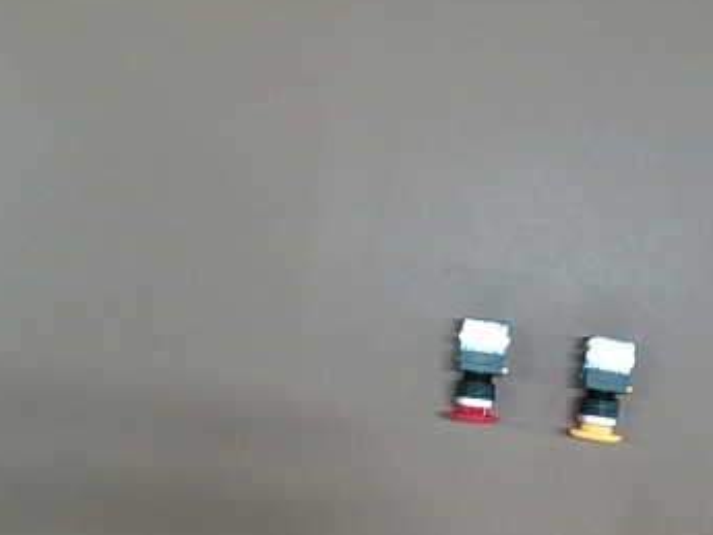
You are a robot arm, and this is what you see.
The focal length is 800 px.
(1) Can you tell how far pixel (209, 19) is from the camera, in cm? Format: JSON
Solution: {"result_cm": 63.3}
(2) Give me the depth of pixel (40, 147). Use cm. Format: JSON
Solution: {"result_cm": 63.7}
(3) what is distance of pixel (707, 269) to the camera
Use cm. Format: JSON
Solution: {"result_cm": 60.0}
(4) Depth reading at pixel (507, 486), in cm? Format: JSON
Solution: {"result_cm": 60.2}
